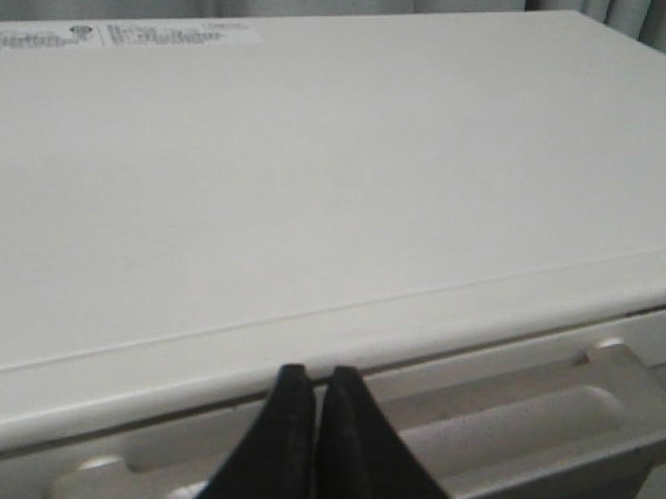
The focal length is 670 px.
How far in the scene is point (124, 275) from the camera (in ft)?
0.486

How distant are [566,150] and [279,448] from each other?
0.171 meters

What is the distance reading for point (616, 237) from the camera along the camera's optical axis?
181 mm

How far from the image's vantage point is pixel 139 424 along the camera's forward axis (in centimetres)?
12.1

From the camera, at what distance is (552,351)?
158 millimetres

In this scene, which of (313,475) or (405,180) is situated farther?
(405,180)

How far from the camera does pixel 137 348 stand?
0.418 feet

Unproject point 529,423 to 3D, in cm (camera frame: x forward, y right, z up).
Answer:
(14.6, 4.2, -3.7)

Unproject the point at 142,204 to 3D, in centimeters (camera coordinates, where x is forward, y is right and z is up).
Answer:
(17.2, -4.9, 1.2)

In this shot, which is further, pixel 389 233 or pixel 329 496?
pixel 389 233

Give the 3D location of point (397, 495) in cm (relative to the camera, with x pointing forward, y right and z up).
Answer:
(7.6, 0.7, -2.7)

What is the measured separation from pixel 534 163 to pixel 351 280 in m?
0.091

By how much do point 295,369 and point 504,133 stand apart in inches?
5.81

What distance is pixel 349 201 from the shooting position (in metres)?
0.183

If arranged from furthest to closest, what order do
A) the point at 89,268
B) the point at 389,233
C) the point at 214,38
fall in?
1. the point at 214,38
2. the point at 389,233
3. the point at 89,268

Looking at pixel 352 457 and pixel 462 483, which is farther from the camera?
pixel 462 483

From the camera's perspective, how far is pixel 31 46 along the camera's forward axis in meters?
0.245

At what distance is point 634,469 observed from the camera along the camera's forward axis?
0.486 feet

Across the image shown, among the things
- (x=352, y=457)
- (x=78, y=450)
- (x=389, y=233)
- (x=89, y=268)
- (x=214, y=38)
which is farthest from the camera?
(x=214, y=38)

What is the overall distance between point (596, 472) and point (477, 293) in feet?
0.143

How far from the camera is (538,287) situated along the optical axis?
15.9 centimetres

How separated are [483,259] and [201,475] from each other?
0.277 ft

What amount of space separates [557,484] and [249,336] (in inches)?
2.73
